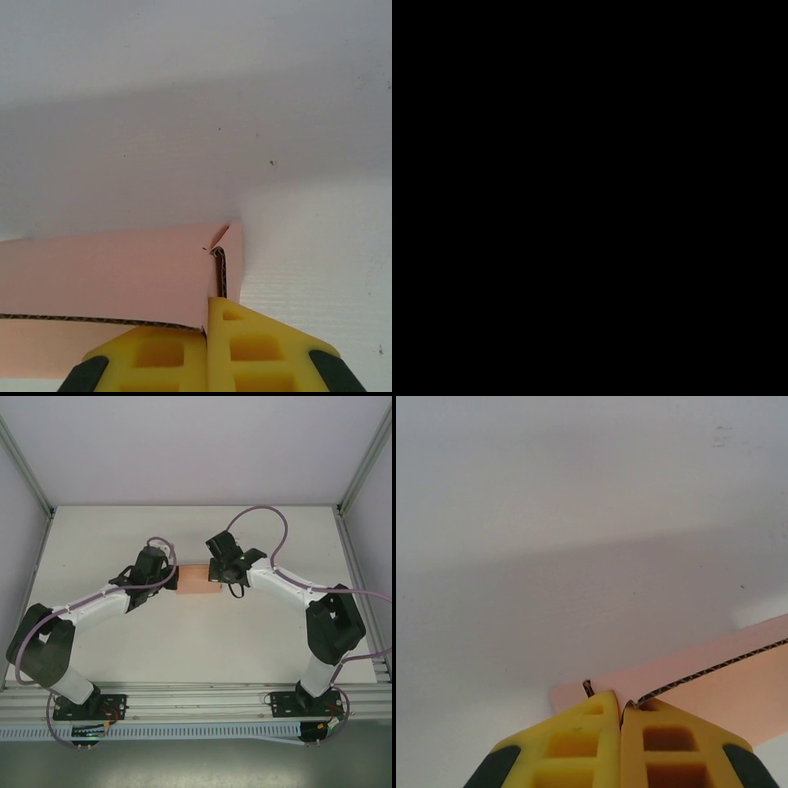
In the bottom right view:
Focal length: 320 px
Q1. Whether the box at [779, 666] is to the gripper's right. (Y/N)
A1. Y

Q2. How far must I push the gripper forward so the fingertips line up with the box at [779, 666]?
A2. about 4.0 cm

